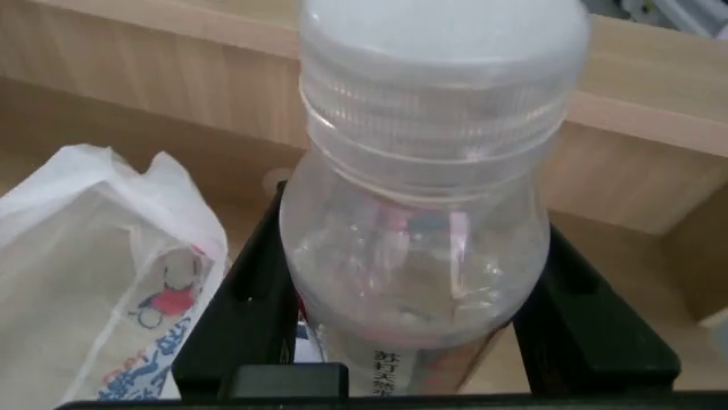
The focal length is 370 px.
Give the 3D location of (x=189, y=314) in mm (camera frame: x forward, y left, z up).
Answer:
(383, 180, -117)

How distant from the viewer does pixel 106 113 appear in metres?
0.551

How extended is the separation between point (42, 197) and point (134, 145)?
0.695 ft

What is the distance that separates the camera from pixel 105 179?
0.350 metres

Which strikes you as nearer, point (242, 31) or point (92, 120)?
point (242, 31)

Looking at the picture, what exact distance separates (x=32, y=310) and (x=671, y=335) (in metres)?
0.696

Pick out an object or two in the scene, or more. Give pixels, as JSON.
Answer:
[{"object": "shopping bag", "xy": [91, 273]}, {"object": "bottle", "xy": [415, 228]}]

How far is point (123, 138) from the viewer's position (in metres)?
0.530

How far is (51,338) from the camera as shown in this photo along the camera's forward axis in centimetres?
33.9

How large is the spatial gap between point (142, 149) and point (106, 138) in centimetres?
6.2

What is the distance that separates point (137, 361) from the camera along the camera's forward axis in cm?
34.9

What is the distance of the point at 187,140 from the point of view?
53.7 centimetres

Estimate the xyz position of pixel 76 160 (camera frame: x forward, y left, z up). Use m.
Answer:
(0.353, 0.274, 0.040)

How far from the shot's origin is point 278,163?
21.13 inches

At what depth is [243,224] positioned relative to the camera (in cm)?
47.9

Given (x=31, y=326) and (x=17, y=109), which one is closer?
(x=31, y=326)

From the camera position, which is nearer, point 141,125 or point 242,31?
point 242,31

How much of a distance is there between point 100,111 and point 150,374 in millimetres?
412
